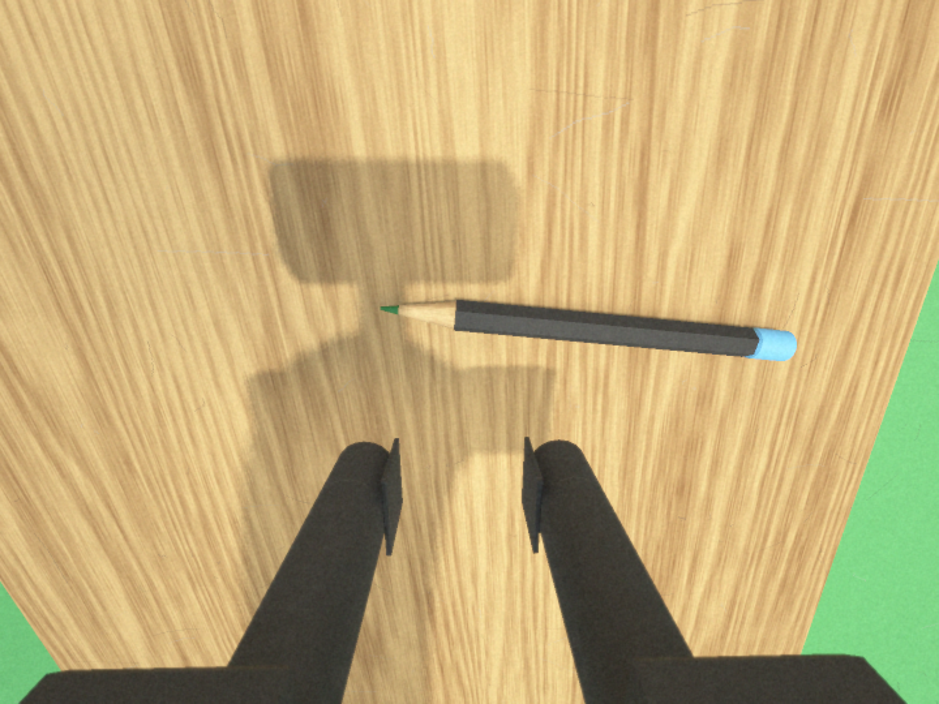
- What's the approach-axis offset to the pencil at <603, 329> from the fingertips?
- 40 millimetres.
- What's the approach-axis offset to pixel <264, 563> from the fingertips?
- 56 millimetres.
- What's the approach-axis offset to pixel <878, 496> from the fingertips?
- 56 millimetres.
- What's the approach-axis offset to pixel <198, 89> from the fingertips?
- 46 millimetres.
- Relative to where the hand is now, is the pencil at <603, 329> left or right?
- Right.
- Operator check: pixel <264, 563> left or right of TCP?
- Left.
